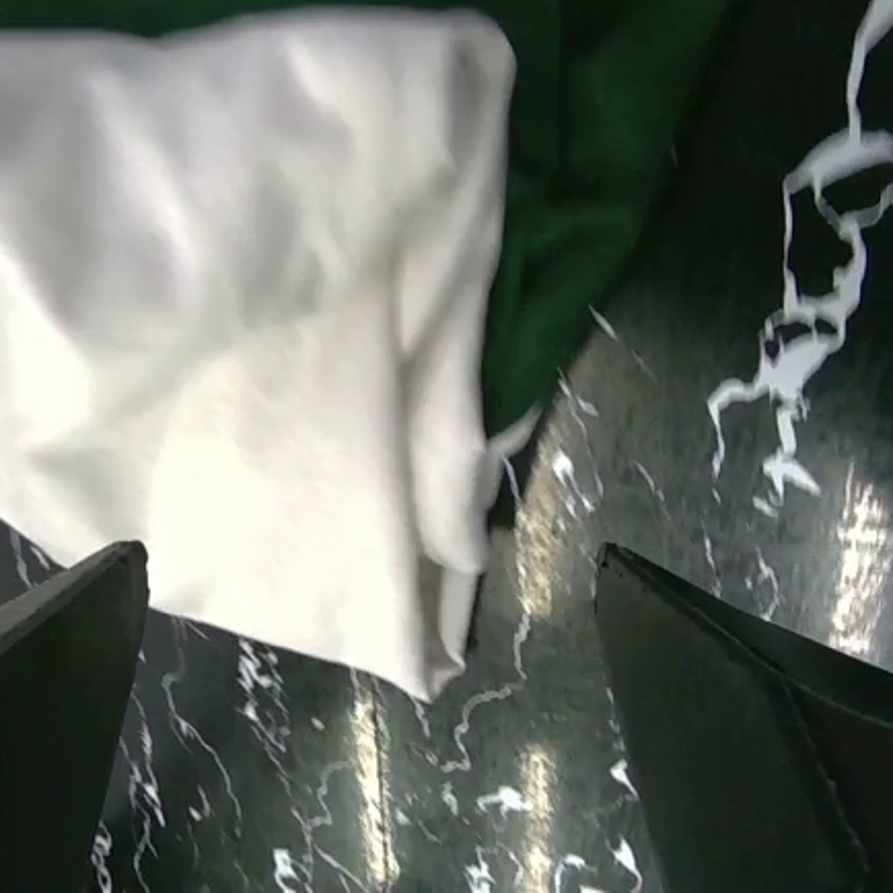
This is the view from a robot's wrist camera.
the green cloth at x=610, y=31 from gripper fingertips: 120 millimetres
